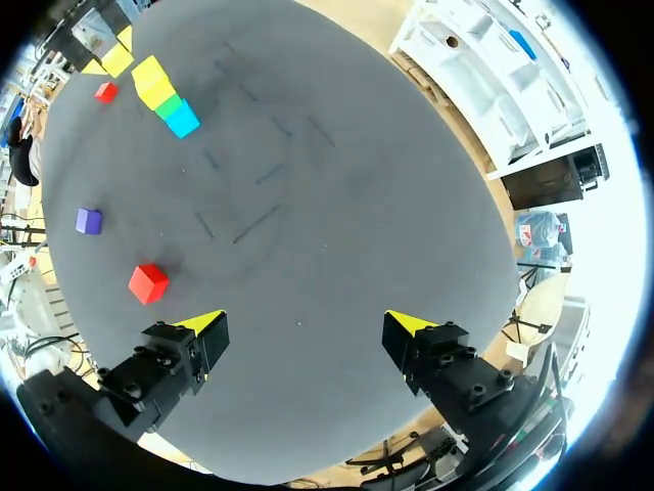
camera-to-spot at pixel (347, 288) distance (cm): 21.7
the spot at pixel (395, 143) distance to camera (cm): 22.6
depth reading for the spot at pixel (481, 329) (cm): 23.7
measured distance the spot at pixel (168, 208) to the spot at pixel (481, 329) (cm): 45.8
